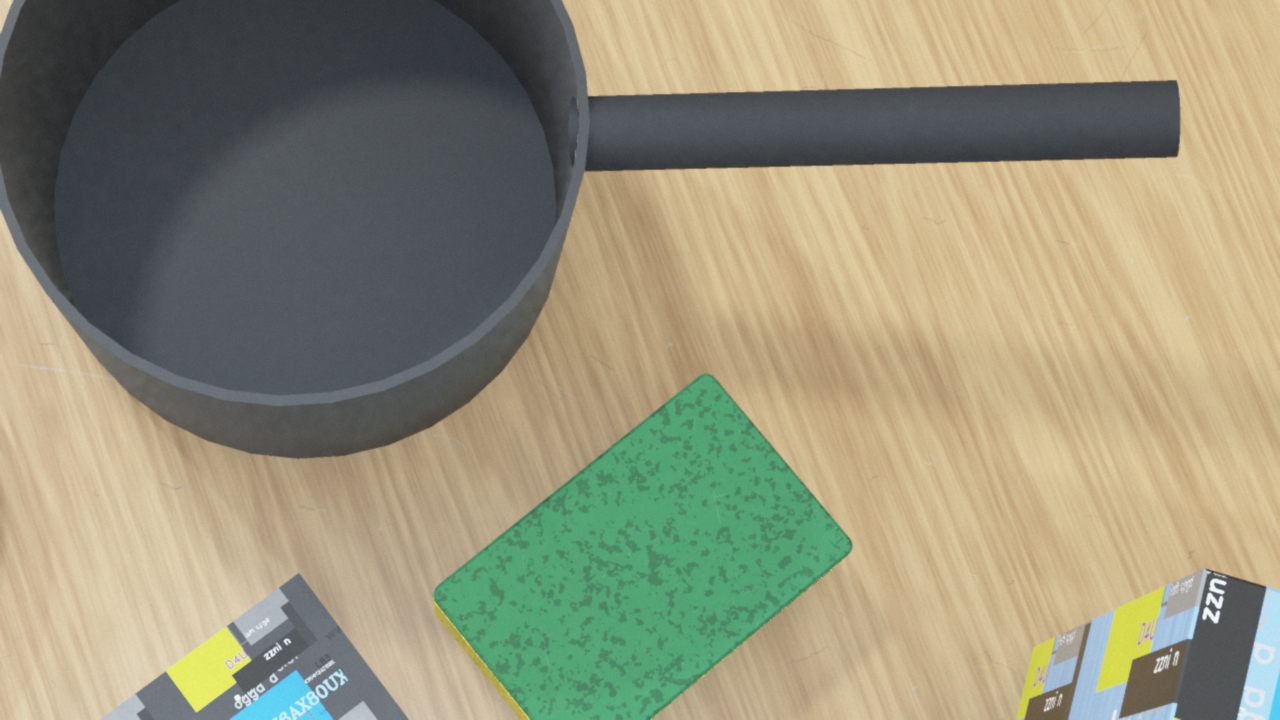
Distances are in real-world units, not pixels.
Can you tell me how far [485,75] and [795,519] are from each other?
18.0 cm

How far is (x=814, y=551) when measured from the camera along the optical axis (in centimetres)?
75.2

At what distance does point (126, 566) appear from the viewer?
0.772 m

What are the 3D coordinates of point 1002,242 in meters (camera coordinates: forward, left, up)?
(0.817, -0.118, 0.038)

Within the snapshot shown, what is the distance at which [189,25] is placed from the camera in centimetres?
80.8

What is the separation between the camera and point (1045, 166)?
0.824m

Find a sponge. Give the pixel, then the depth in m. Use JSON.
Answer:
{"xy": [642, 567], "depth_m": 0.747}

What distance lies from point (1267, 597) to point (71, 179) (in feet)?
1.303

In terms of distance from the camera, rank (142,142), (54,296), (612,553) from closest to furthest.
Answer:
(54,296), (612,553), (142,142)

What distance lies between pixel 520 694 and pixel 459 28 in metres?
0.222

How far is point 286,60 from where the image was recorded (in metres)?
0.808

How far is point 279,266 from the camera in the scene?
79.3 cm

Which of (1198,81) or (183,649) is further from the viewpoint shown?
(1198,81)

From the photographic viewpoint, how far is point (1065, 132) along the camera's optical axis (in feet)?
2.302

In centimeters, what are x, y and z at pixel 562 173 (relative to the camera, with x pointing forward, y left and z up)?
(77.6, 2.4, 5.8)

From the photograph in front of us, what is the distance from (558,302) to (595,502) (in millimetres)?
81

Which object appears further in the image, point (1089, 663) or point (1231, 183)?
point (1231, 183)

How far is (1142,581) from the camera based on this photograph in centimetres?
79.6
